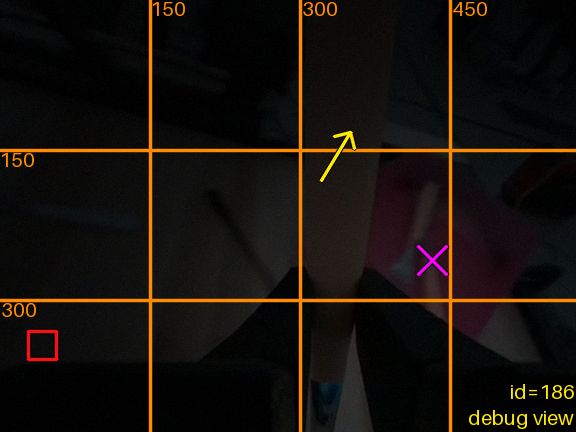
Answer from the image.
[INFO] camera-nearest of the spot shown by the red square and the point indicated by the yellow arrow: the point indicated by the yellow arrow
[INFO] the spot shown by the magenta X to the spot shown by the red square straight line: 394 mm
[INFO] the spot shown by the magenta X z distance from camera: 461 mm
